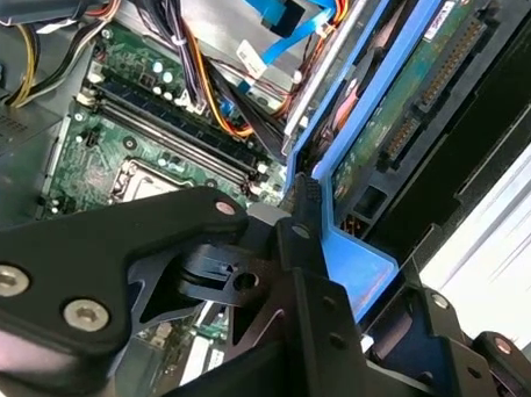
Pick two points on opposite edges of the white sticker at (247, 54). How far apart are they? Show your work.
True size ≈ 2.5 cm
Edge pixels: (240, 44), (261, 73)
Size in pixels = sqrt((261 - 240)^2 + (73 - 44)^2) = 36 px
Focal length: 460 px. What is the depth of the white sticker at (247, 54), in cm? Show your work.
Depth = focal length * true size / size in pixels = 460 * 2.5 / 36 = 31.9 cm
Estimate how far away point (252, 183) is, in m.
0.388
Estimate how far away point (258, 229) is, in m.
0.119
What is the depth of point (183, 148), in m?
0.378
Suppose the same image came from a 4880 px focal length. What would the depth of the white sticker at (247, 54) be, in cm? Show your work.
Depth = focal length * true size / size in pixels = 4880 * 2.5 / 36 = 338.9 cm
